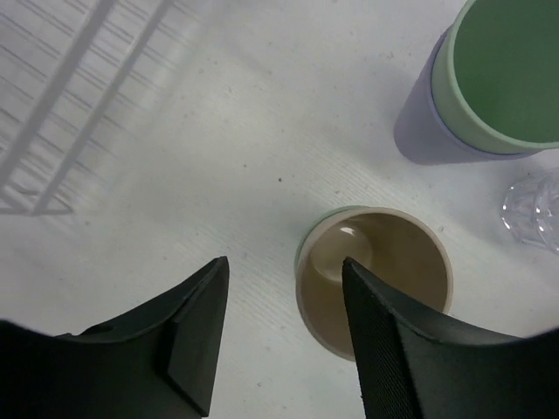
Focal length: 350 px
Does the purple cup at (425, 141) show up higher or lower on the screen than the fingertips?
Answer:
The purple cup at (425, 141) is higher in the picture.
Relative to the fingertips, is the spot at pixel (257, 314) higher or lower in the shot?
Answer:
The spot at pixel (257, 314) is lower in the shot.
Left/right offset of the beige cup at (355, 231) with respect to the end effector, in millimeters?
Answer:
62 millimeters to the right.
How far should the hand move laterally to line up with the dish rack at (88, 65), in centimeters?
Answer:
Maybe 19.3 centimeters to the left.
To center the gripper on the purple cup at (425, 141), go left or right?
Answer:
That's right.
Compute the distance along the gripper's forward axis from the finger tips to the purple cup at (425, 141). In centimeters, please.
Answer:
10.8 centimeters forward.
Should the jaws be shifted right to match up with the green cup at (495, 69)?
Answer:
Yes.
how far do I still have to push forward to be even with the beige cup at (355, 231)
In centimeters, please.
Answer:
Approximately 9.9 centimeters.
